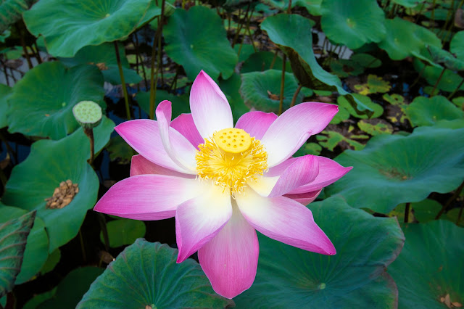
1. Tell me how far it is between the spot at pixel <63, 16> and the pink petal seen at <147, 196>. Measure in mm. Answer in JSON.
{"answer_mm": 440}
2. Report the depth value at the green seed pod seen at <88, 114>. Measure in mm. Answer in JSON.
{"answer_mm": 461}
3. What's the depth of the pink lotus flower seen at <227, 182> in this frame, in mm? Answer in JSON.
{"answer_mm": 351}
